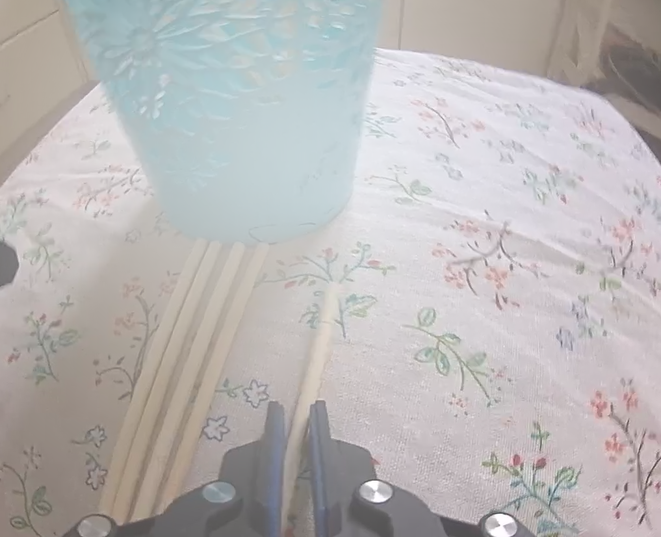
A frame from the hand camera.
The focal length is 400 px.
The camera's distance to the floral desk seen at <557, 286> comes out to 17 cm.
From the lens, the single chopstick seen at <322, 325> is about 15 cm away.
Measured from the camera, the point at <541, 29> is 73 cm away.
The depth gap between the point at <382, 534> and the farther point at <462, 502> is 4 cm.
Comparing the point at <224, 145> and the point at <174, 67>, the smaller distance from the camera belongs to the point at <174, 67>.
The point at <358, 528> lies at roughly 7 cm from the camera.
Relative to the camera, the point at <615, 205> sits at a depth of 21 cm.
